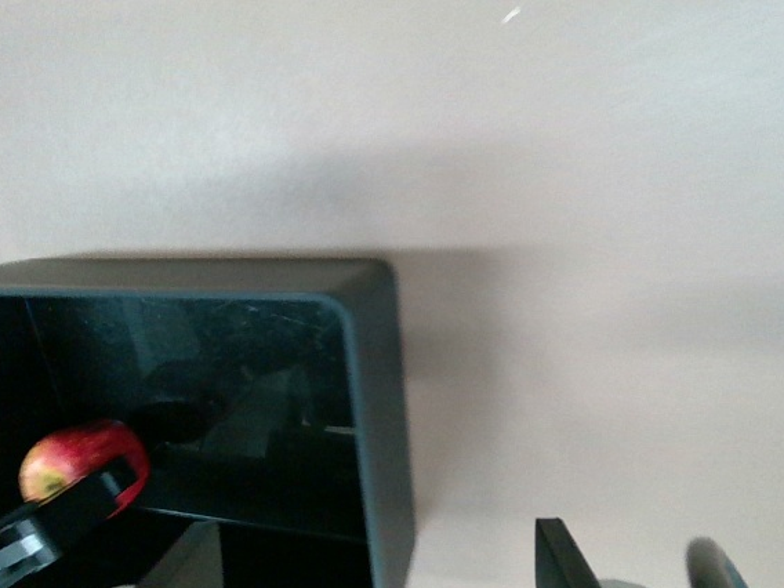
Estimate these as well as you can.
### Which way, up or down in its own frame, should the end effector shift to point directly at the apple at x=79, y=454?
down

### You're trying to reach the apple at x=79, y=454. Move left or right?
left

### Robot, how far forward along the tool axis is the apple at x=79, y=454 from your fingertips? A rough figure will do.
~19 cm

